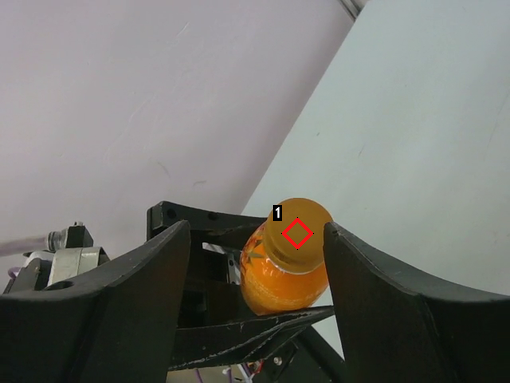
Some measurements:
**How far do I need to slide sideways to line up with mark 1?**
23 millimeters right.

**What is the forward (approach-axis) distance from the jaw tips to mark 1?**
About 12 millimeters.

